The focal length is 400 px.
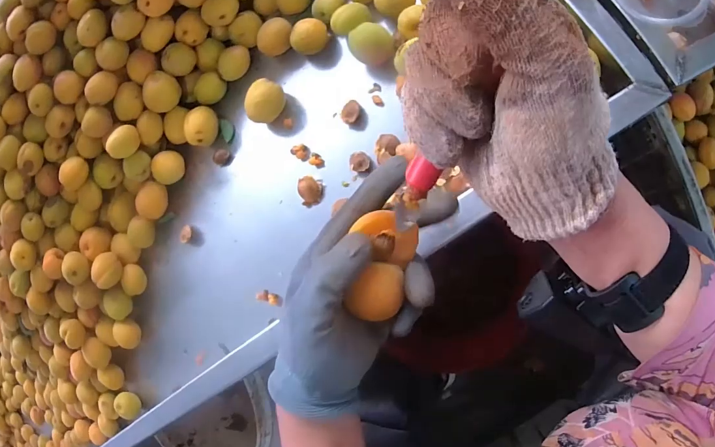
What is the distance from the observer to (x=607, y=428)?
199 mm

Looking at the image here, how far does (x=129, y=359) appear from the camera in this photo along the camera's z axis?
486mm

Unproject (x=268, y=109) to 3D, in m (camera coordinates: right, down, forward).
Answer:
(-0.092, -0.113, 0.385)

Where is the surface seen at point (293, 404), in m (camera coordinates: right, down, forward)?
(-0.045, 0.115, 0.241)

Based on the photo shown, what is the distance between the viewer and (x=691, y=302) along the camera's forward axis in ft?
0.516

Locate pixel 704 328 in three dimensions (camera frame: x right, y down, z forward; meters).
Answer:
(0.190, 0.058, 0.156)

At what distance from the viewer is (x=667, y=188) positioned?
44.6 cm

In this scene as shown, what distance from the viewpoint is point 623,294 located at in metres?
0.173

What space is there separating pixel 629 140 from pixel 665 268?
19.35 inches

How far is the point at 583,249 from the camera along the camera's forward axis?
6.92 inches

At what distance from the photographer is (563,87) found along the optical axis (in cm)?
12.4

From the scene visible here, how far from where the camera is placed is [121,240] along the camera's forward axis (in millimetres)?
444

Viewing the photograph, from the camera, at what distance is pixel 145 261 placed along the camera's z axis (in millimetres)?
482
